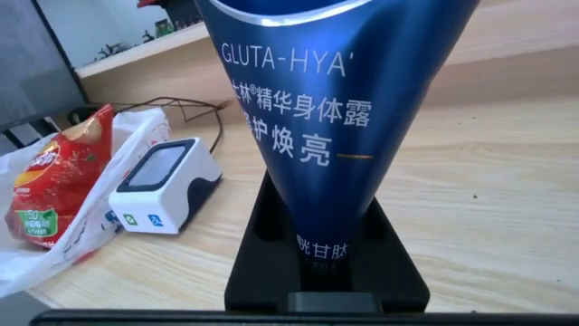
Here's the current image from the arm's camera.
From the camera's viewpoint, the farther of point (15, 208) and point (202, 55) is point (202, 55).
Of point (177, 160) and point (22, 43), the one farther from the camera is point (22, 43).
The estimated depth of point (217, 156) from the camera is 0.48 m.
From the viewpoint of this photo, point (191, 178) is 0.36 m away.
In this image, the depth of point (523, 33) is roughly 0.37 m.
